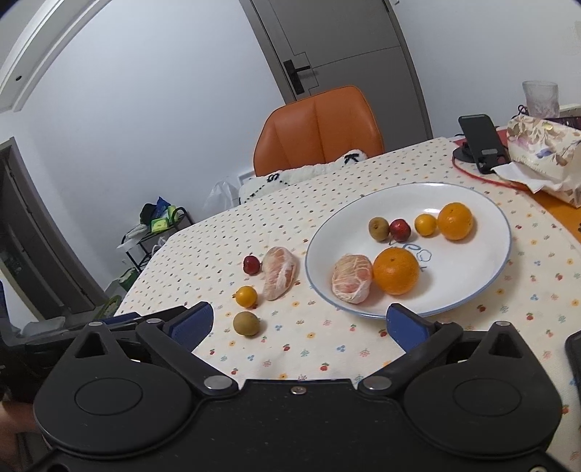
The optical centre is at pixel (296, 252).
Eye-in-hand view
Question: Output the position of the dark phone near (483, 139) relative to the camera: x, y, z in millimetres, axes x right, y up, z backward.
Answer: (302, 163, -347)

